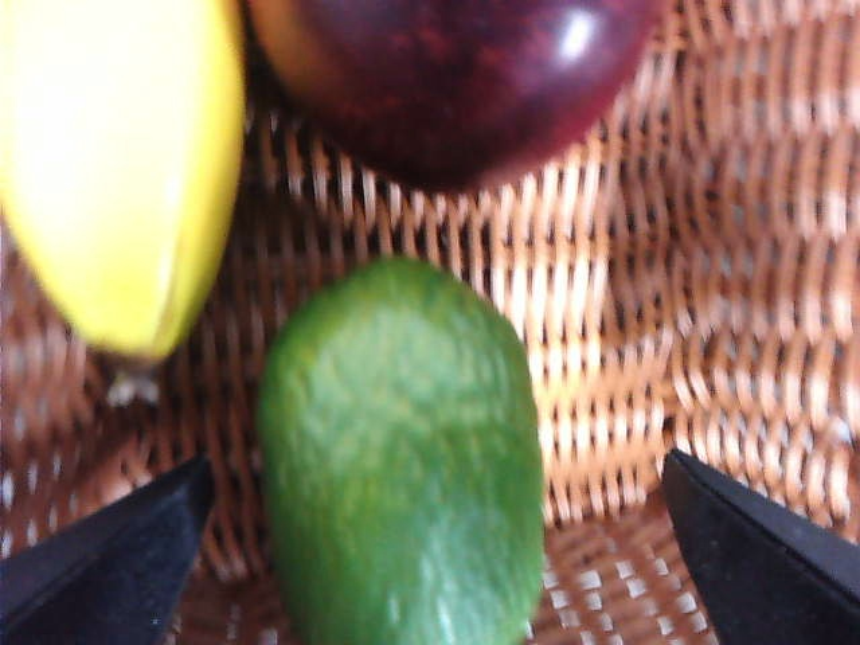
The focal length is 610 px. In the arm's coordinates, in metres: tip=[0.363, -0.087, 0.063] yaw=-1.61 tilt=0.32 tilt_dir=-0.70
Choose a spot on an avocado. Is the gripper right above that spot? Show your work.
Avocado: pixel (401, 458)
Going straight down, the gripper lands at: (445, 469)
Gap right in the picture ≈ -0.011 m
Gap up in the picture ≈ 0.010 m
Picture right, in the arm's axes = (cos(yaw), sin(yaw)) = (cos(-1.61), sin(-1.61)) = (-0.039, -0.999)
Picture up, in the arm's axes = (-sin(yaw), cos(yaw)) = (0.999, -0.039)
Move = gap right × picture right + gap up × picture up = -0.011 × (-0.039, -0.999) + 0.010 × (0.999, -0.039) = (0.010, 0.011) m
New position = tip + move = (0.363, -0.087) + (0.010, 0.011) = (0.373, -0.076) m
Distance to move = √(0.010² + 0.011²) = 0.015 m
Lined up (within 0.02 m)? 0.015 < 0.02, so yes
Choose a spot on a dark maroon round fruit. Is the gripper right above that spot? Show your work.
Dark maroon round fruit: pixel (450, 74)
Going straight down, the gripper lands at: (445, 469)
Gap right in the picture ≈ -0.005 m
Gap up in the picture ≈ 0.069 m
Picture right, in the arm's axes = (cos(yaw), sin(yaw)) = (cos(-1.61), sin(-1.61)) = (-0.039, -0.999)
Picture up, in the arm's axes = (-sin(yaw), cos(yaw)) = (0.999, -0.039)
Move = gap right × picture right + gap up × picture up = -0.005 × (-0.039, -0.999) + 0.069 × (0.999, -0.039) = (0.069, 0.002) m
New position = tip + move = (0.363, -0.087) + (0.069, 0.002) = (0.432, -0.085) m
Distance to move = √(0.069² + 0.002²) = 0.069 m
Lined up (within 0.02 m)? 0.069 ≥ 0.02, so no
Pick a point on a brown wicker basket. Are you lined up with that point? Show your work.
Brown wicker basket: pixel (632, 337)
Going straight down, the gripper lands at: (445, 469)
Gap right in the picture ≈ 0.056 m
Gap up in the picture ≈ 0.021 m
Picture right, in the arm's axes = (cos(yaw), sin(yaw)) = (cos(-1.61), sin(-1.61)) = (-0.039, -0.999)
Picture up, in the arm's axes = (-sin(yaw), cos(yaw)) = (0.999, -0.039)
Move = gap right × picture right + gap up × picture up = 0.056 × (-0.039, -0.999) + 0.021 × (0.999, -0.039) = (0.019, -0.057) m
New position = tip + move = (0.363, -0.087) + (0.019, -0.057) = (0.382, -0.144) m
Distance to move = √(0.019² + (-0.057)²) = 0.060 m
Lined up (within 0.02 m)? 0.060 ≥ 0.02, so no
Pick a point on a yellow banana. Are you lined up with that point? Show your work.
Yellow banana: pixel (122, 161)
Going straight down, the gripper lands at: (445, 469)
Gap right in the picture ≈ -0.054 m
Gap up in the picture ≈ 0.059 m
Picture right, in the arm's axes = (cos(yaw), sin(yaw)) = (cos(-1.61), sin(-1.61)) = (-0.039, -0.999)
Picture up, in the arm's axes = (-sin(yaw), cos(yaw)) = (0.999, -0.039)
Move = gap right × picture right + gap up × picture up = -0.054 × (-0.039, -0.999) + 0.059 × (0.999, -0.039) = (0.061, 0.052) m
New position = tip + move = (0.363, -0.087) + (0.061, 0.052) = (0.424, -0.035) m
Distance to move = √(0.061² + 0.052²) = 0.080 m
Lined up (within 0.02 m)? 0.080 ≥ 0.02, so no
